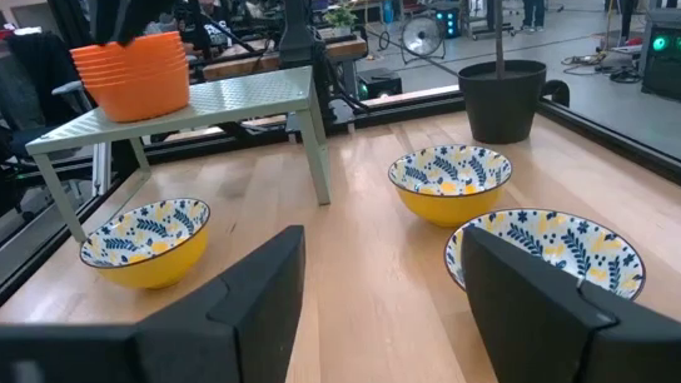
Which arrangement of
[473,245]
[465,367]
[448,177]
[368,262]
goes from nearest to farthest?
1. [473,245]
2. [465,367]
3. [368,262]
4. [448,177]

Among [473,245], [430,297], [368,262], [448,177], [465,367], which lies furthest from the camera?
[448,177]

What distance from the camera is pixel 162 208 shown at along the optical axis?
1.615ft

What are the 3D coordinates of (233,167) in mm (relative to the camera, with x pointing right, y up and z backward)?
(-198, 46, -751)

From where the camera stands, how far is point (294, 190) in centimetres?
61.2

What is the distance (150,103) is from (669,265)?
1.959ft

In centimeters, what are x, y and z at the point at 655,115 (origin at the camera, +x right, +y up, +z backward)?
(202.8, 48.8, -253.1)

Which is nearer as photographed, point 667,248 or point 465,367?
point 465,367

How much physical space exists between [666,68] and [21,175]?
11.868 feet

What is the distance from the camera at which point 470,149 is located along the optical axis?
19.30 inches

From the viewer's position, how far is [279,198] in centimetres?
59.8

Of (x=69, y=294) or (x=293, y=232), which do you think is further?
(x=69, y=294)

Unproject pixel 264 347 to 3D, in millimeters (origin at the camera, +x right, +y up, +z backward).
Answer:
(-13, -28, -72)

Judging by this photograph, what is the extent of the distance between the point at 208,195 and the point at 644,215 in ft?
1.91

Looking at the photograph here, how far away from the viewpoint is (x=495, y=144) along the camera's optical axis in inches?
25.62

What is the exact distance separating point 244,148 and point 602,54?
366.4 centimetres

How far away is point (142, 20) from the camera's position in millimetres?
378

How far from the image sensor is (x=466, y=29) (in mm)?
4176

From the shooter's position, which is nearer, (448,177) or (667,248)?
(667,248)

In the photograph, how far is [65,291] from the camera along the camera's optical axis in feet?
1.54

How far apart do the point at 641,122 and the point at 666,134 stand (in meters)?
0.23

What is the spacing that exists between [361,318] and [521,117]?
43.4 centimetres

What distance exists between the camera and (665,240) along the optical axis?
379mm
